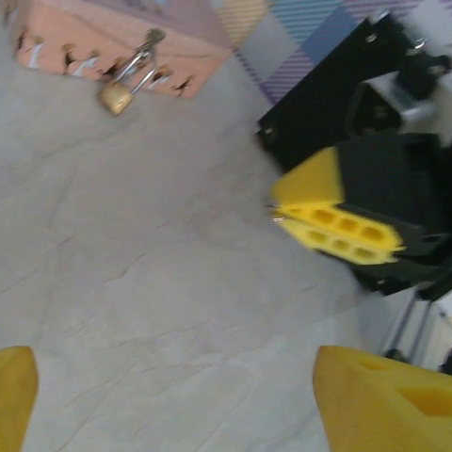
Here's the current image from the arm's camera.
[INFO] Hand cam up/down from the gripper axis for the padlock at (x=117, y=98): Up
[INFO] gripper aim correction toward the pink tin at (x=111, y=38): 5.9cm to the left, then 8.1cm up
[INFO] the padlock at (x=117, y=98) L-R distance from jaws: 5.7cm to the left
